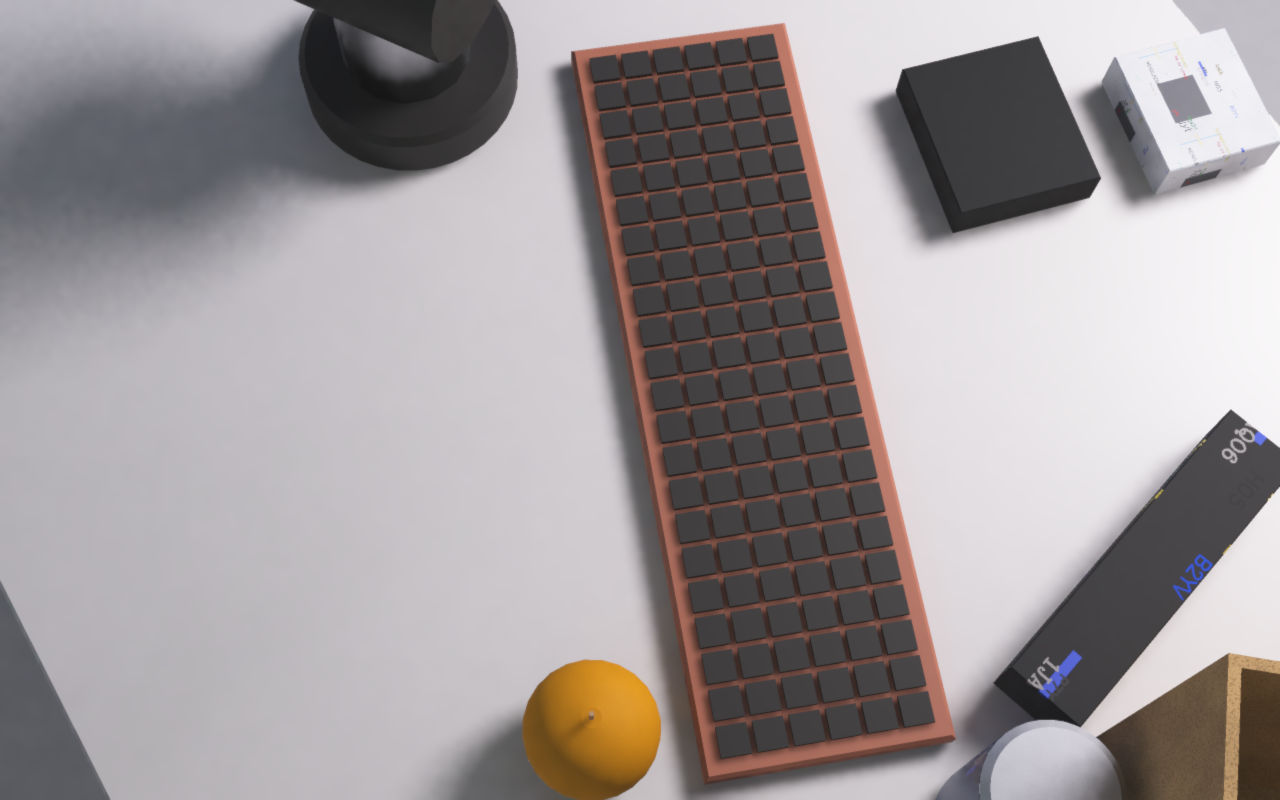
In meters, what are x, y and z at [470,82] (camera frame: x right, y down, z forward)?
(-0.097, -0.182, 0.965)

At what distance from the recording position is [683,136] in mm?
976

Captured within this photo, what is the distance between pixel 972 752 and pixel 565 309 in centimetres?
32.7

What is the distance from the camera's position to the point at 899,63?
3.339ft

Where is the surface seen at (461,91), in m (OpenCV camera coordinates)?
(-0.102, -0.176, 0.962)

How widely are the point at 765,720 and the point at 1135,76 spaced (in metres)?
0.438

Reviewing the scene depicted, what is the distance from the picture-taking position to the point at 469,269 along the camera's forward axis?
96.1 centimetres

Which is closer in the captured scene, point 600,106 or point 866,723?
point 866,723

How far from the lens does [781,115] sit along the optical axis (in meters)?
0.986

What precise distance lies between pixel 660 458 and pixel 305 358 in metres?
0.207

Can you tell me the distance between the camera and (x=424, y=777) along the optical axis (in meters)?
0.856

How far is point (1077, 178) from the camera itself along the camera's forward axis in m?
0.964

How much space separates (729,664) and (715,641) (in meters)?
0.014

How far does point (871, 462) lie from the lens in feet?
2.974

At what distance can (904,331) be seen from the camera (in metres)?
0.954

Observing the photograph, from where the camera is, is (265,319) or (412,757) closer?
(412,757)

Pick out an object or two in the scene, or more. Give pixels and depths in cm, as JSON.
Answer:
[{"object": "box", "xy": [1190, 111], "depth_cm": 97.8}]

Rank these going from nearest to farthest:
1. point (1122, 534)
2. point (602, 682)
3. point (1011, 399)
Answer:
point (602, 682)
point (1122, 534)
point (1011, 399)
